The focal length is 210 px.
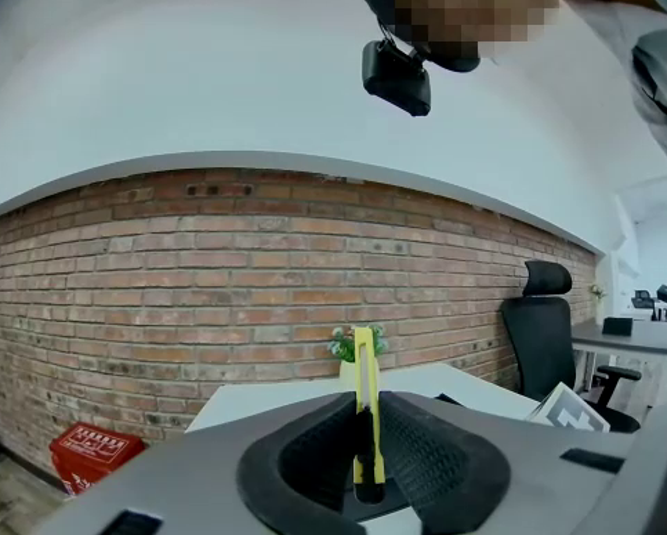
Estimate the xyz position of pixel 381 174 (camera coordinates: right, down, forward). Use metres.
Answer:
(0.164, -0.333, 0.706)

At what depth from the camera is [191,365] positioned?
1.961ft

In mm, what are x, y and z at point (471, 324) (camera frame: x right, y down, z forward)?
(628, 251, 796)

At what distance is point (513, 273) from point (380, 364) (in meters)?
0.918

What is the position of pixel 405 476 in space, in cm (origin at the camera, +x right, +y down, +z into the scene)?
(2.9, 9.3, 6.2)

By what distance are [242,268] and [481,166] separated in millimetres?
1047

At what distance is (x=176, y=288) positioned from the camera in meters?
0.625

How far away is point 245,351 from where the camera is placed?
63.2 cm

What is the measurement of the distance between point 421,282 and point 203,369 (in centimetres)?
85.5

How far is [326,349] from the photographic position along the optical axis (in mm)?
674

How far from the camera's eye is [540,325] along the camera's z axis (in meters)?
0.728

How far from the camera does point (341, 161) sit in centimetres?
64.4

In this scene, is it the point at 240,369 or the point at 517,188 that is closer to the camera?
the point at 240,369

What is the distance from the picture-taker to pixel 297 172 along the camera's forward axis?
0.747 metres

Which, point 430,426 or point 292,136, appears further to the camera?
point 292,136

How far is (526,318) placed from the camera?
759mm

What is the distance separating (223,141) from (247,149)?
8.8 centimetres

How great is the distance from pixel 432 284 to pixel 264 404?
737 mm

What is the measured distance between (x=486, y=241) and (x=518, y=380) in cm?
85.8

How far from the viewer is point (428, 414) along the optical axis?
0.220 feet

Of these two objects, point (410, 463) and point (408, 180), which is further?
point (408, 180)

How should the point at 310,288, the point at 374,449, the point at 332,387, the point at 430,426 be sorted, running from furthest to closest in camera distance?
the point at 310,288 → the point at 332,387 → the point at 374,449 → the point at 430,426

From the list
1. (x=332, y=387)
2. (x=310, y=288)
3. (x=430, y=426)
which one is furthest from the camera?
(x=310, y=288)
